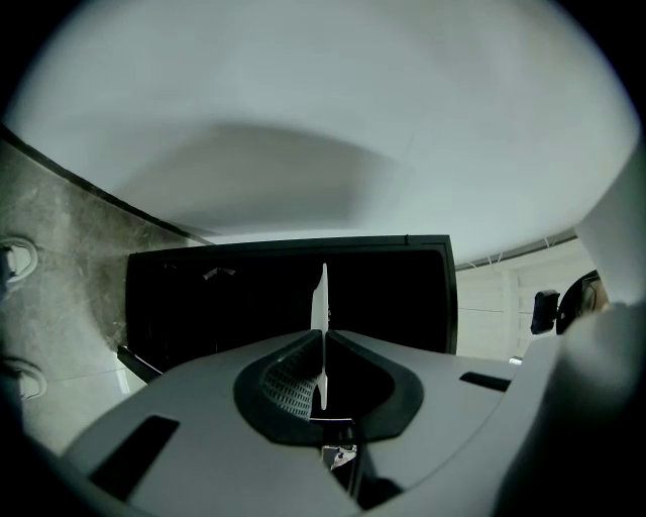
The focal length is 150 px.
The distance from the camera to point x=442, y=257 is 30.1 centimetres.
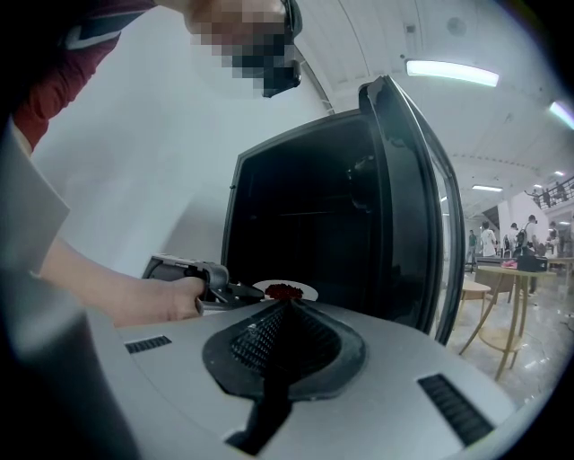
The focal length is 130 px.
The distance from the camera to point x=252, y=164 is 37.7 centimetres.
